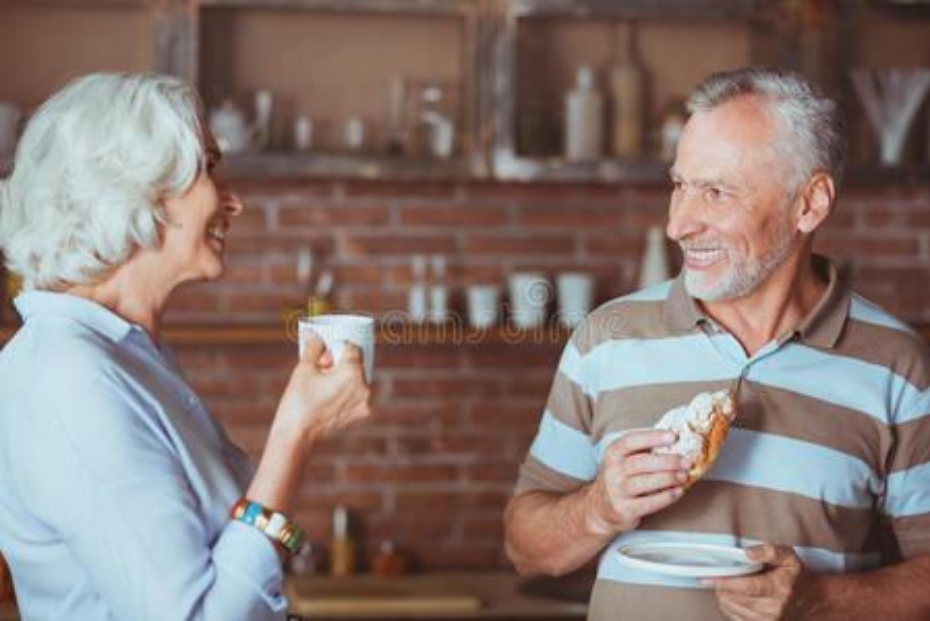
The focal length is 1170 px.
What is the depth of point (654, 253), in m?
3.402
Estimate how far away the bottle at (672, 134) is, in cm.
332.8
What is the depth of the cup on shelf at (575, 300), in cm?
334.8
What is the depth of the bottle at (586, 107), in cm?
330.3
